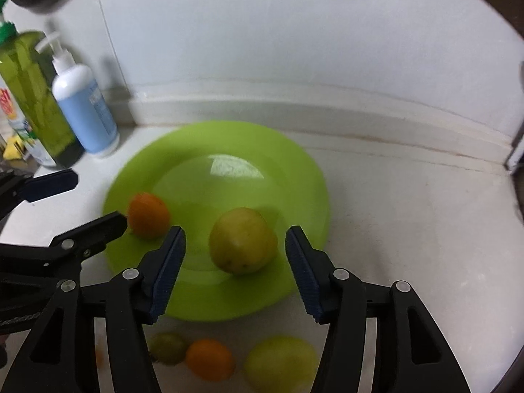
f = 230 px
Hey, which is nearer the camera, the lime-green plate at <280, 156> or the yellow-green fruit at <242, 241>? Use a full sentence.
Checking the lime-green plate at <280, 156> against the yellow-green fruit at <242, 241>, the one with less depth is the yellow-green fruit.

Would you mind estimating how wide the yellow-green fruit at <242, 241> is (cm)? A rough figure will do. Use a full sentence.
A gripper closing on the yellow-green fruit at <242, 241> needs an opening of about 5 centimeters.

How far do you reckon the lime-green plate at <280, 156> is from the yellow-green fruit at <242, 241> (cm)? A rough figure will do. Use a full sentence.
The direct distance between the lime-green plate at <280, 156> and the yellow-green fruit at <242, 241> works out to 12 centimeters.

